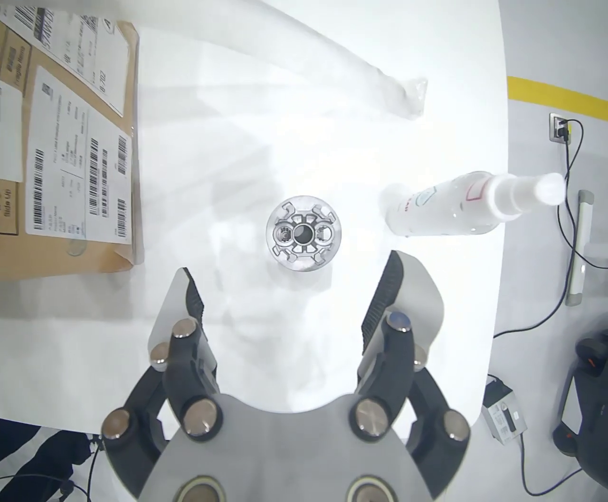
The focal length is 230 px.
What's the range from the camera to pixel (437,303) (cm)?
8.6 centimetres
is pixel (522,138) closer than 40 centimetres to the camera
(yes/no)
no
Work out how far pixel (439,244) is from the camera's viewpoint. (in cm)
22.8 centimetres
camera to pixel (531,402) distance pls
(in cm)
85.4 centimetres
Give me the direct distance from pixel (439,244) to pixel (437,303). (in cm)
17.1 centimetres
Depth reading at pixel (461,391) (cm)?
24.3 centimetres
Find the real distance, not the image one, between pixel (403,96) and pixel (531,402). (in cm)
131.7 centimetres
